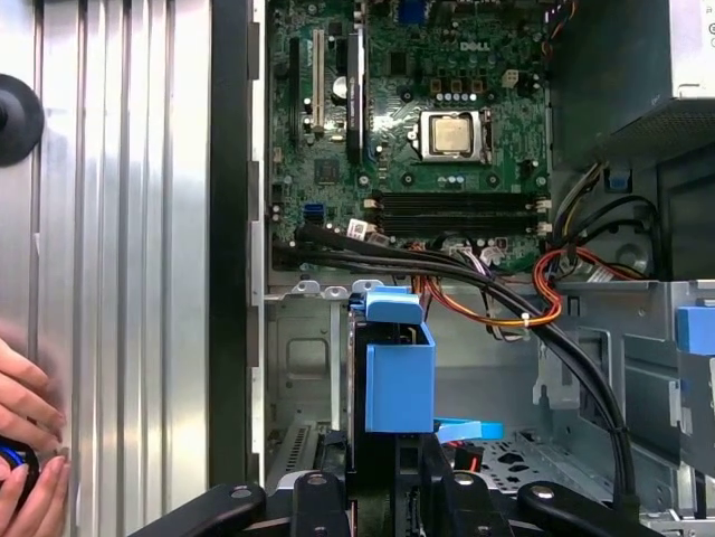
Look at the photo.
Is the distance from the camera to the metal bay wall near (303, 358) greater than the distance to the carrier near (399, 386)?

Yes

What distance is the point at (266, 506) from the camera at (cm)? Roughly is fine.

Close to 10 centimetres.

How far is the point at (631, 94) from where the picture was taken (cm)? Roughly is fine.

Looks like 29 centimetres.

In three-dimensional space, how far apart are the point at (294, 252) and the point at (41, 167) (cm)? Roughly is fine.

About 25 centimetres apart.

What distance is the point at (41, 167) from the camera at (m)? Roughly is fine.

Depth: 0.40 metres.

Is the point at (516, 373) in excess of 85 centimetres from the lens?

No

